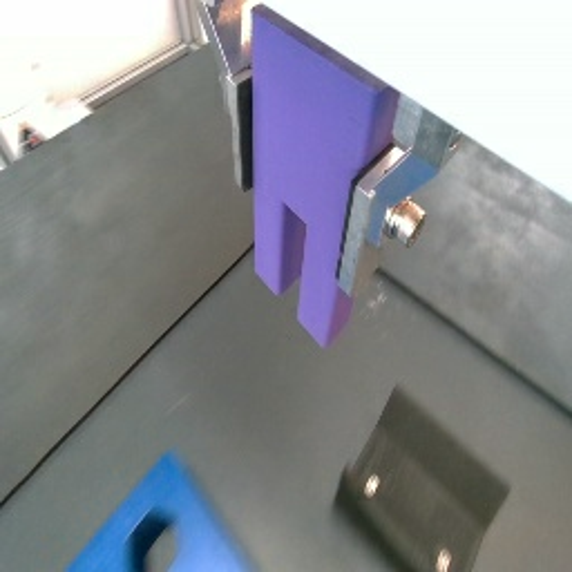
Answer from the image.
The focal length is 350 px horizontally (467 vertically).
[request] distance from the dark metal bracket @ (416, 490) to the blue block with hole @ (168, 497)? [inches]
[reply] My estimate is 9.3 inches.
